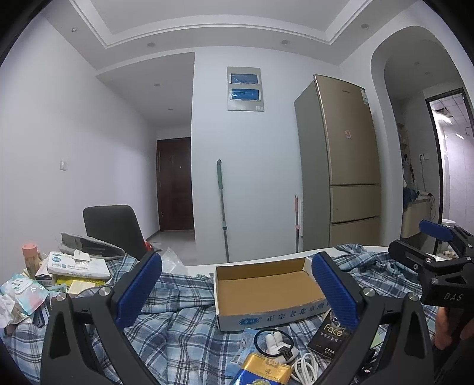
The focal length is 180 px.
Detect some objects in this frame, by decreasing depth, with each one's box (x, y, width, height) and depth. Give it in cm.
1. gold refrigerator: [294, 75, 87, 176], 104.5 cm
2. black chair: [83, 205, 64, 56], 81.0 cm
3. open cardboard box: [214, 257, 115, 74], 34.1 cm
4. black face mask box: [307, 309, 43, 50], 16.3 cm

